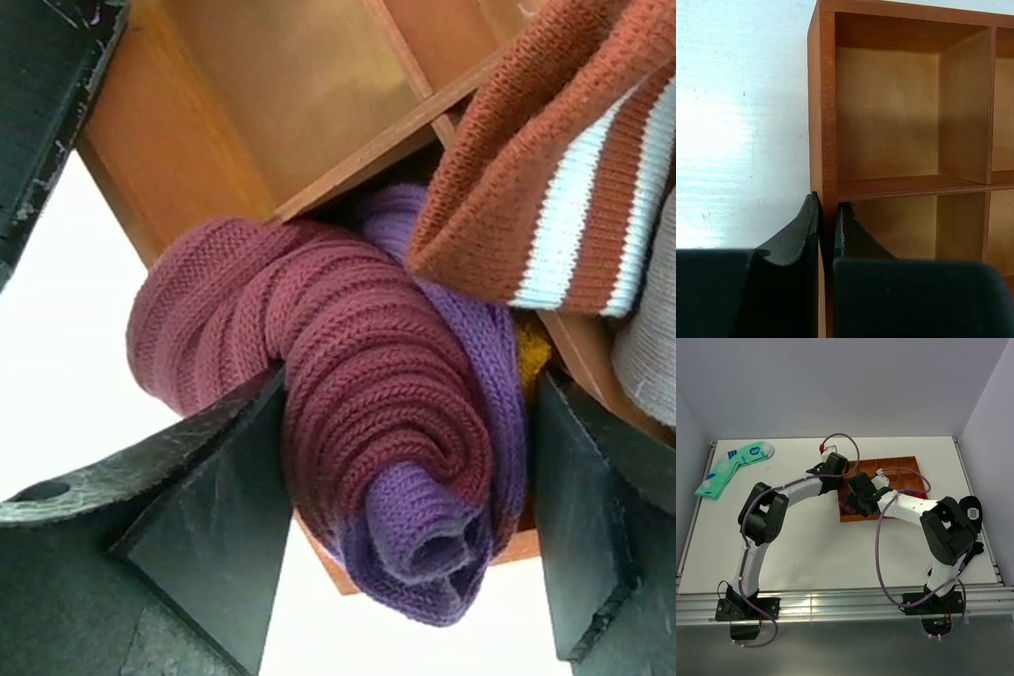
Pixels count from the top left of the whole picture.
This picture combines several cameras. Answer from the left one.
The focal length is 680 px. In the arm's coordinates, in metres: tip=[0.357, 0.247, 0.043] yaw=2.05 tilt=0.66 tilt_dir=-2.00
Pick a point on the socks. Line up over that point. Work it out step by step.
Socks: at (374, 378)
Going straight down, the gripper lands at: (415, 371)
Gap right in the picture ≈ 0.005 m, after correcting for the viewing angle (in raw pixels, the point is left of the landing spot)
Gap up in the picture ≈ 0.012 m
Picture right, in the arm's axes = (cos(yaw), sin(yaw)) = (cos(2.05), sin(2.05)) = (-0.461, 0.887)
Picture up, in the arm's axes = (-sin(yaw), cos(yaw)) = (-0.887, -0.461)
Move = gap right · picture right + gap up · picture up = 0.005 · (-0.461, 0.887) + 0.012 · (-0.887, -0.461) = (-0.013, -0.001) m
New position = tip + move = (0.357, 0.247) + (-0.013, -0.001) = (0.344, 0.246) m
Length of the move = √((-0.013)² + (-0.001)²) = 0.013 m
Lined up already (within 0.02 m)? 0.013 < 0.02, so yes
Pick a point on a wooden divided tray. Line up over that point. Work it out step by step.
Wooden divided tray: at (269, 29)
Going straight down, the gripper lands at: (415, 371)
Gap right in the picture ≈ -0.060 m
Gap up in the picture ≈ 0.069 m
Picture right, in the arm's axes = (cos(yaw), sin(yaw)) = (cos(2.05), sin(2.05)) = (-0.461, 0.887)
Picture up, in the arm's axes = (-sin(yaw), cos(yaw)) = (-0.887, -0.461)
Move = gap right · picture right + gap up · picture up = -0.060 · (-0.461, 0.887) + 0.069 · (-0.887, -0.461) = (-0.034, -0.085) m
New position = tip + move = (0.357, 0.247) + (-0.034, -0.085) = (0.323, 0.162) m
Length of the move = √((-0.034)² + (-0.085)²) = 0.092 m
Lined up already (within 0.02 m)? 0.092 ≥ 0.02, so no
